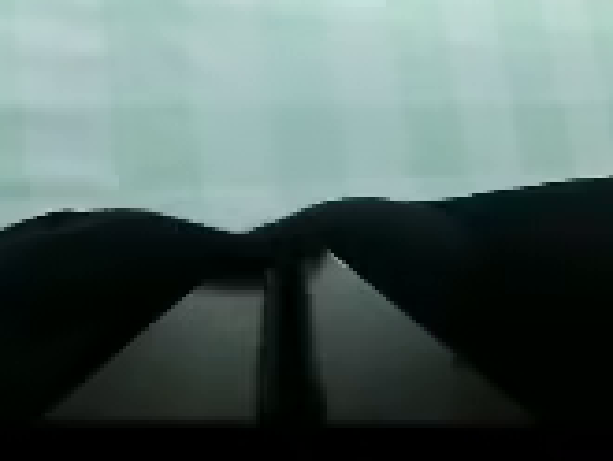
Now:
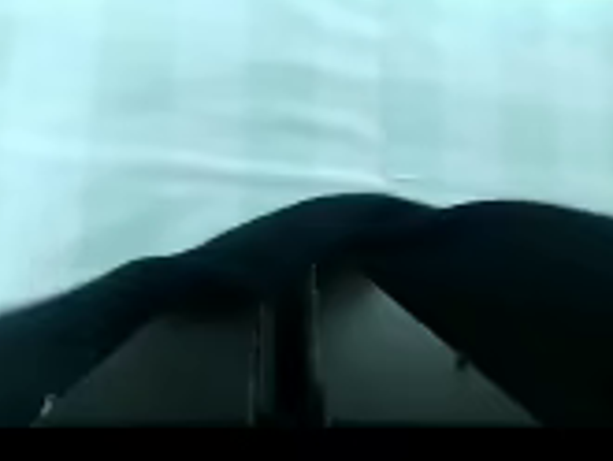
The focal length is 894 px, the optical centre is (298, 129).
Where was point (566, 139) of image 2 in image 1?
[353, 145]
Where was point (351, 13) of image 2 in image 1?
[59, 24]
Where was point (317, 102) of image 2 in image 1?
[20, 151]
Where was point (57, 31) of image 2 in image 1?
out of view
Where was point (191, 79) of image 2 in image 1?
out of view
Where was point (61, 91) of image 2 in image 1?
out of view
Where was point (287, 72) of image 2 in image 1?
out of view
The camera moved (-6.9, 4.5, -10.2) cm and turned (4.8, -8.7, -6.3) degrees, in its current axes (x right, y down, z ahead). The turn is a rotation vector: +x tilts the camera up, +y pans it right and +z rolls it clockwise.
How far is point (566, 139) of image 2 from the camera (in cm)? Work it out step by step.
In image 1: (353, 145)
Lens distortion: small
With the camera's turn undone = (353, 145) rotated by (-4.8, 8.7, 6.3) degrees = (486, 235)
Disparity in y = 235 - 139 = 96 px
Pixels from centre = 235 - 129 = 106 px
Depth = (focal length * move down - pixels from centre * move ahead) / disparity = (894 * 4.5 - 106 * (-10.2)) / 96 = (4023 - (-1081.2)) / 96 = 5104.2 / 96 = 53.2 cm
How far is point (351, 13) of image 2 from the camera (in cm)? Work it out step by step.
In image 1: (59, 24)
Lens distortion: small
With the camera's turn undone = (59, 24) rotated by (-4.8, 8.7, 6.3) degrees = (209, 84)
Disparity in x = 209 - 351 = -142 px
Pixels from centre = 209 - 298 = -89 px
Depth = (focal length * move right - pixels from centre * move ahead) / disparity = (894 * (-6.9) - (-89) * (-10.2)) / (-142) = (-6168.6 - 907.8) / (-142) = -7076.4 / (-142) = 49.8 cm
